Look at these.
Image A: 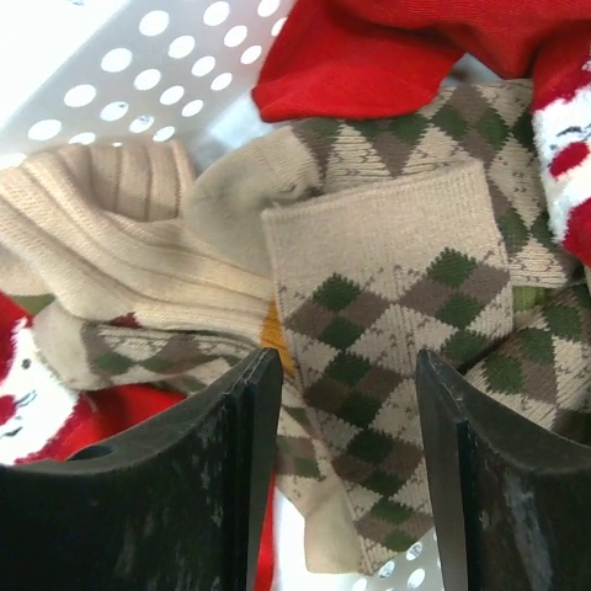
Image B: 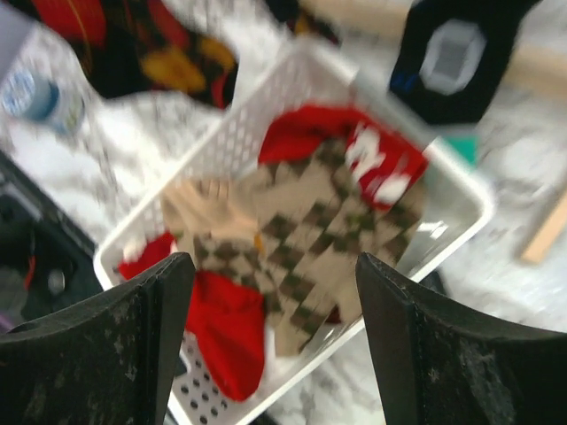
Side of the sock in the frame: right.
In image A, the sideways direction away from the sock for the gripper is right.
